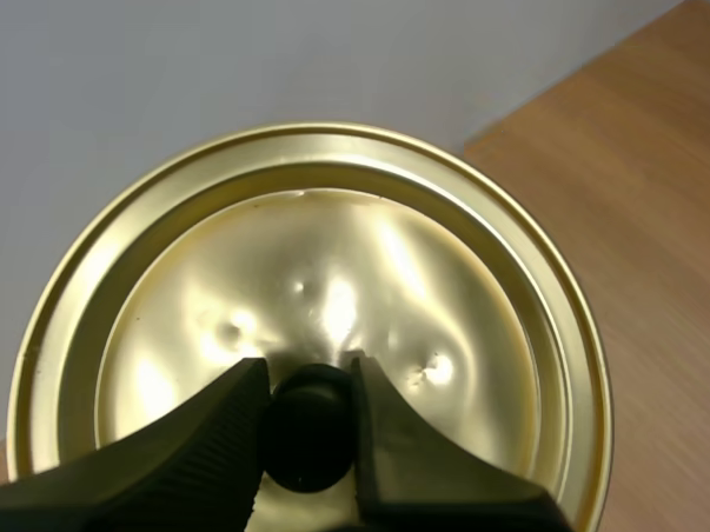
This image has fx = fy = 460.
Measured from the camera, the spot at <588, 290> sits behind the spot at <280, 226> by 300 millimetres.
